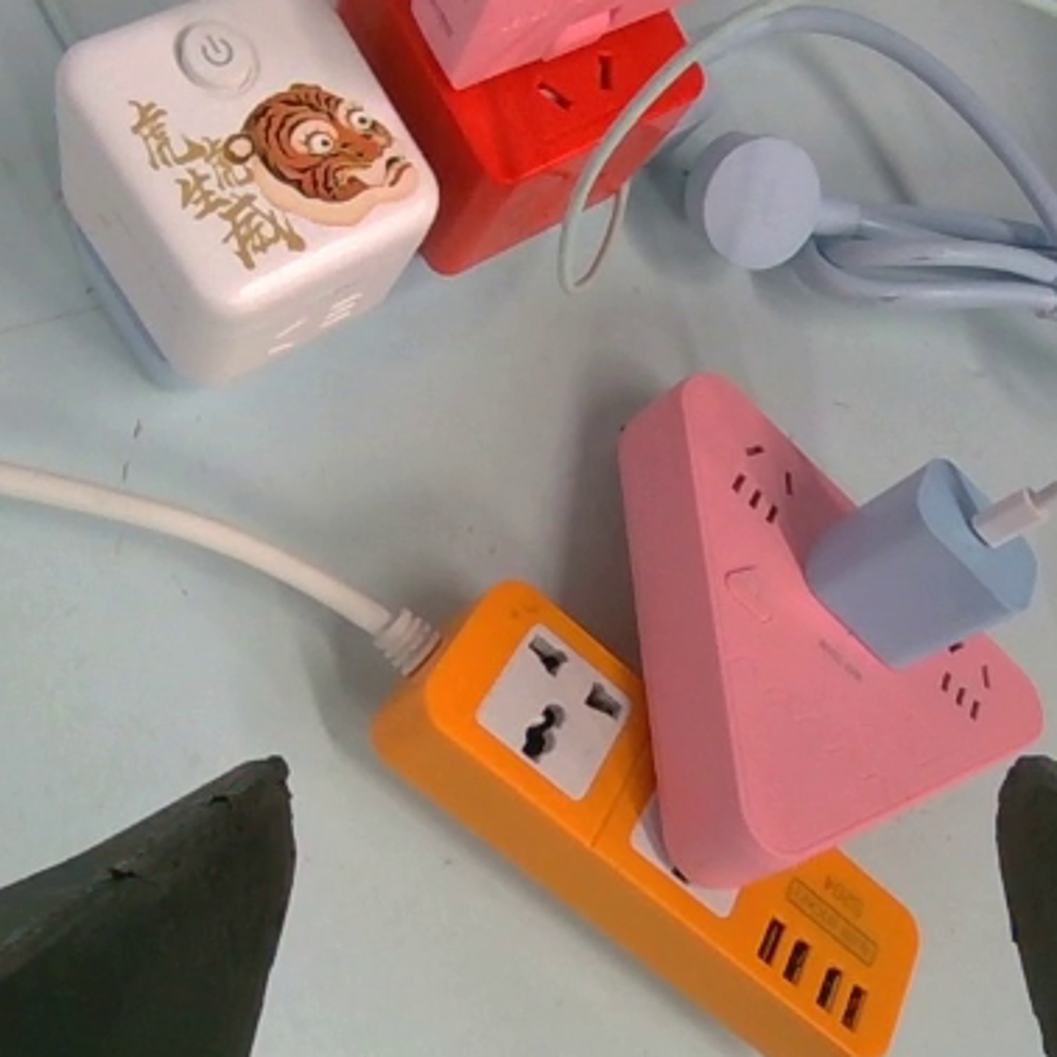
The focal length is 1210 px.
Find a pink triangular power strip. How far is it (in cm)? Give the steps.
Position in the image: (809, 739)
Edge pixels: (660, 398), (878, 820)
Apparent size = √((878 − 660)² + (820 − 398)²) = 475 px
Actual size ≈ 12.5 cm
Distance from the camera = focal length × actual size ÷ apparent size = 1210 × 12.5 ÷ 475 = 31.8 cm
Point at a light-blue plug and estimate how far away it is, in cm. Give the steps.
Position in the image: (907, 577)
Edge pixels: (877, 499), (966, 638)
Apparent size = √((966 − 877)² + (638 − 499)²) = 165 px
Actual size ≈ 4.3 cm
Distance from the camera = focal length × actual size ÷ apparent size = 1210 × 4.3 ÷ 165 = 31.5 cm
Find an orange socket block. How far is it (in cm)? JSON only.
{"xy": [792, 949], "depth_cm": 31.4}
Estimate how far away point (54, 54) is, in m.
0.295
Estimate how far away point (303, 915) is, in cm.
30.5
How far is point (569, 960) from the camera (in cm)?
33.1
